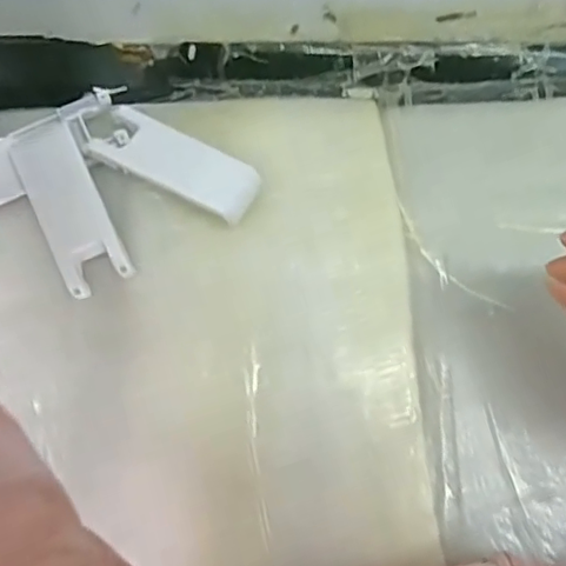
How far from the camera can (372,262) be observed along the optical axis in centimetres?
40.0

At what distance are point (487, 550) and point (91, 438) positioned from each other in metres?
0.23

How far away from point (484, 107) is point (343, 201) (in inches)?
4.66

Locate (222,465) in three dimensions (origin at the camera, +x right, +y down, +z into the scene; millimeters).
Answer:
(-32, 102, 376)

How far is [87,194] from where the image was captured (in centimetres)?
40.7

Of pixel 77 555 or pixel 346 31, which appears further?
pixel 346 31

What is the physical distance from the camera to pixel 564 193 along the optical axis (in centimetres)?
41.5

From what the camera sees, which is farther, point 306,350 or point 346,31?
point 346,31

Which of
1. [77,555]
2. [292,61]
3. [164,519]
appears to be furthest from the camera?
[292,61]

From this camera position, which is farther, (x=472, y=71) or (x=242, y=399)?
(x=472, y=71)

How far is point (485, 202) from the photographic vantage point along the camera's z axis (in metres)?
0.41

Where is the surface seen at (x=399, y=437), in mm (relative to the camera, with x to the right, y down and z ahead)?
(68, 89, 378)

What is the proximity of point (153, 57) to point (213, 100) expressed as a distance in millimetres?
55

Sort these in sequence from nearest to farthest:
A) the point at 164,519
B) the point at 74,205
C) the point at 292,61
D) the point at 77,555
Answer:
the point at 77,555, the point at 164,519, the point at 74,205, the point at 292,61

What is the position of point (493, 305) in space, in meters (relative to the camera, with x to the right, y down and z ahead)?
(0.131, 0.014, 0.398)

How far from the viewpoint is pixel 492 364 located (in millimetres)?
390

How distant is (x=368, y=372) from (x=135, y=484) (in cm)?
14.4

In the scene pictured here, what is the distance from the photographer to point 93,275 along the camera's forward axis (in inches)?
15.98

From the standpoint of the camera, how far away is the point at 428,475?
14.63 inches

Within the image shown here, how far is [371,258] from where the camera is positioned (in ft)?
1.31

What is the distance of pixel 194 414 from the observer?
38.5 centimetres

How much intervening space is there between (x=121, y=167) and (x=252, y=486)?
7.98 inches

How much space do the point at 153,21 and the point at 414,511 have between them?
0.36 m
